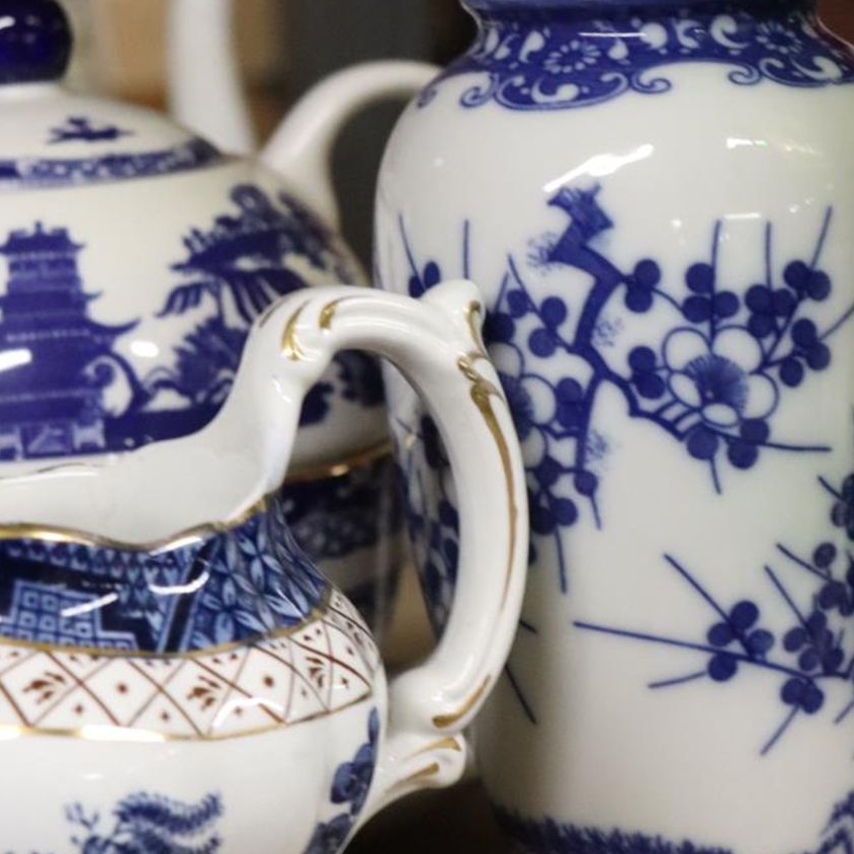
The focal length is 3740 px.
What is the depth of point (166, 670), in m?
0.682
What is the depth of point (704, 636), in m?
0.756
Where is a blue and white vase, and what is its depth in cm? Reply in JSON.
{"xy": [688, 453], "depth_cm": 74.5}
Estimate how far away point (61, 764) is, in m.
0.669
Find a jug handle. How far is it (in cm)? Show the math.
Pixel: (481, 499)
Endpoints: (399, 296), (461, 774)
Span in the image = √((461 − 399)² + (774 − 296)²) = 482 px
Physical span ≈ 9.5 cm
Depth = focal length × physical span / span in the image = 3740 × 9.5 / 482 = 73.7 cm
